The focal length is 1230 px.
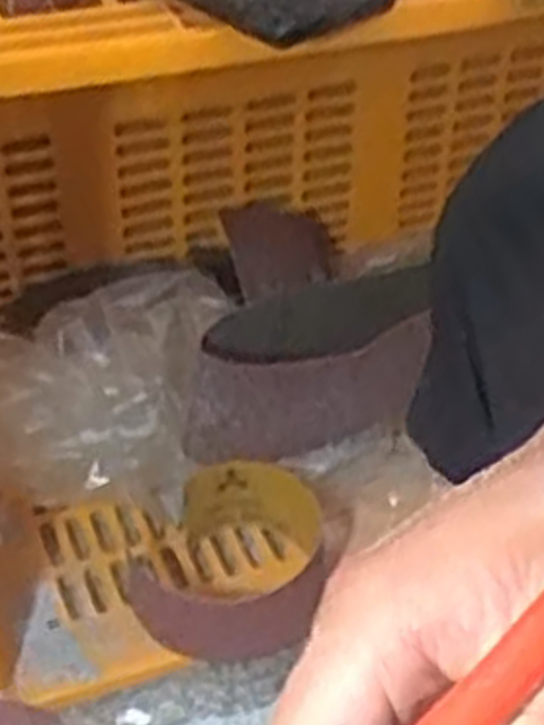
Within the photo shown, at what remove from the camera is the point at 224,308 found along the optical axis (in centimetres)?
99.9

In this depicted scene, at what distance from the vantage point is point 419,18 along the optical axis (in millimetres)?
623

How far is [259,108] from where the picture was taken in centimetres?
106.6

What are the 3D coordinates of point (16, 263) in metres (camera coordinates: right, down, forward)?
(-0.220, -0.084, 1.074)

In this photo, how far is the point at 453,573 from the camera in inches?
8.79

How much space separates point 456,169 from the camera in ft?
3.88

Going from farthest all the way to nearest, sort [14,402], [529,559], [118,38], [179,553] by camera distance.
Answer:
[179,553], [14,402], [118,38], [529,559]

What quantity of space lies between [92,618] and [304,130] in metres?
0.47

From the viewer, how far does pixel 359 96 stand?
1098 mm

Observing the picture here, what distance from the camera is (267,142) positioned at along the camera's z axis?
1089 mm

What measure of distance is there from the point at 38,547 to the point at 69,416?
0.14 metres

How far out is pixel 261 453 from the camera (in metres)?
0.91

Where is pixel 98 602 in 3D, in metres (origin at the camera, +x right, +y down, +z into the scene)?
(-0.127, 0.176, 0.895)

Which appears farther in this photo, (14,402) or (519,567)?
(14,402)

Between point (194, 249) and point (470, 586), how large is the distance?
92.6 centimetres

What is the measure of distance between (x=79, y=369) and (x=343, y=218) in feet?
1.23

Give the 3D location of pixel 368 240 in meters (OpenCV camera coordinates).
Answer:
(0.092, -0.115, 1.188)

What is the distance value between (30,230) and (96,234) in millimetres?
59

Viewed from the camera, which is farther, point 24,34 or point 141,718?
point 141,718

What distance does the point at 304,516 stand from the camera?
36.71 inches

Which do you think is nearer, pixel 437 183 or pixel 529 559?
pixel 529 559

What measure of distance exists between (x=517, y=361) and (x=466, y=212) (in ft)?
0.21

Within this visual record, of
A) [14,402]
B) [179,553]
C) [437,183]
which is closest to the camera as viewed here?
[14,402]
